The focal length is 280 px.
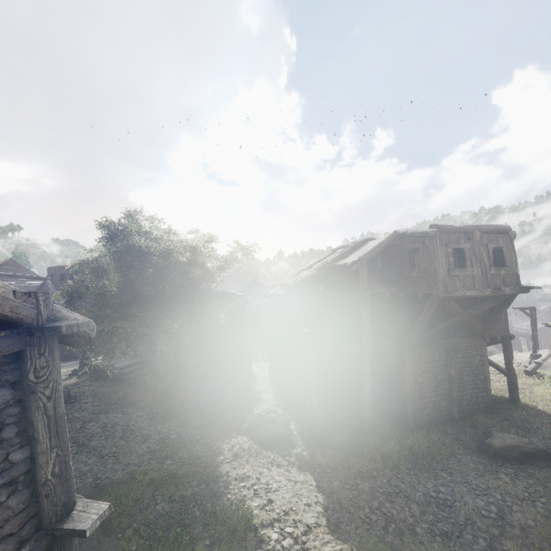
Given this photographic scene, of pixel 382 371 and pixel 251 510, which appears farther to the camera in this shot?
pixel 382 371

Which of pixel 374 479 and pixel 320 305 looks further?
pixel 320 305

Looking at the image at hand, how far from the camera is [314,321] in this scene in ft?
66.9

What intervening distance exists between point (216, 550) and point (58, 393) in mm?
6040

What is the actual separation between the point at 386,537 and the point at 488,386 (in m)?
11.0

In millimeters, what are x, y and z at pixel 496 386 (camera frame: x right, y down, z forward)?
(14290, 7159, 17828)

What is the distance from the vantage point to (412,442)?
40.4 ft

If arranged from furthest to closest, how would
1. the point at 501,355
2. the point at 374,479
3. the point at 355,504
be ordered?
the point at 501,355 > the point at 374,479 > the point at 355,504

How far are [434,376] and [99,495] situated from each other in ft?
48.6

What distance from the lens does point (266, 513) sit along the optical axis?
8203mm

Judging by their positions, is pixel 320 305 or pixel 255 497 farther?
pixel 320 305

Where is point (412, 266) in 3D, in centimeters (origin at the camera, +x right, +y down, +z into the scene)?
(679, -45, 1362)

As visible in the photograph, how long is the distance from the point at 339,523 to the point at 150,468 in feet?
22.5

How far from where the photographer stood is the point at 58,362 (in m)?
4.30

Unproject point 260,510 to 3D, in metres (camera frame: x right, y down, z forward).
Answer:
(-0.45, 7.06, 8.27)

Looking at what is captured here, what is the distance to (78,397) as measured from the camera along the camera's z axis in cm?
1670

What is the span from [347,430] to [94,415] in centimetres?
1292

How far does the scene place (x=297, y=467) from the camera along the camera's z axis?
10648 mm

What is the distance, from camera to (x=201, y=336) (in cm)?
2592

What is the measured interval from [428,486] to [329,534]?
167 inches

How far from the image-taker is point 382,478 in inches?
393

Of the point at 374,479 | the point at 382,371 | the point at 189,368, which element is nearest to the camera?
the point at 374,479

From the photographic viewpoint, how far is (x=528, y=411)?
14562 millimetres
